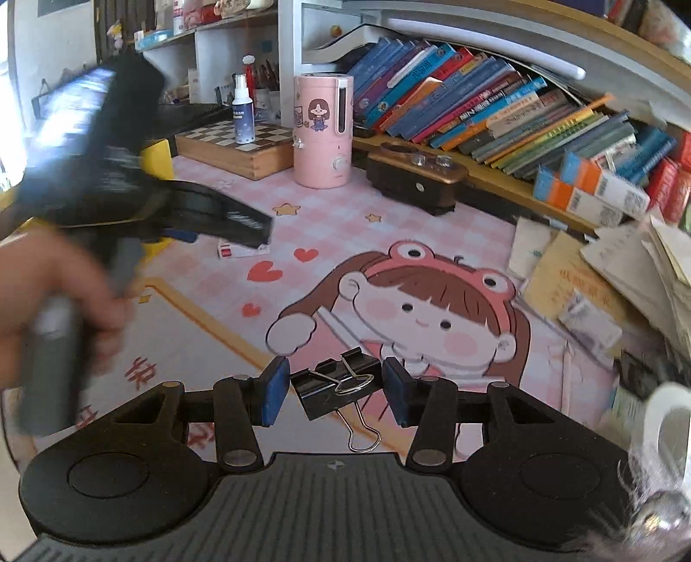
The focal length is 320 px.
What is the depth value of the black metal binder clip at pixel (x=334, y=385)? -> From the viewpoint of this photo, the black metal binder clip at pixel (x=334, y=385) is 0.120 m away.
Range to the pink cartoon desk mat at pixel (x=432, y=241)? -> The estimated depth of the pink cartoon desk mat at pixel (x=432, y=241) from the camera is 0.354 m.
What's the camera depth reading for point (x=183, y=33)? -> The photo places point (x=183, y=33) at a depth of 0.648 m.
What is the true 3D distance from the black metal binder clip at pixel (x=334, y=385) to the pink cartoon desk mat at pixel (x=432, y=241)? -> In the real scene, the black metal binder clip at pixel (x=334, y=385) and the pink cartoon desk mat at pixel (x=432, y=241) are separated by 0.274 m, point to point.
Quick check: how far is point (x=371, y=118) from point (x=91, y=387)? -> A string stretched from point (x=371, y=118) to point (x=91, y=387) would measure 0.584 m.
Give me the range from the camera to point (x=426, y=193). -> Point (x=426, y=193) is at a depth of 0.391 m.
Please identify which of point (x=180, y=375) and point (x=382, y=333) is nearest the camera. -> Between point (x=180, y=375) and point (x=382, y=333), the lens is nearest to point (x=180, y=375).
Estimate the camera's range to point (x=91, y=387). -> The depth at point (x=91, y=387) is 0.197 m.
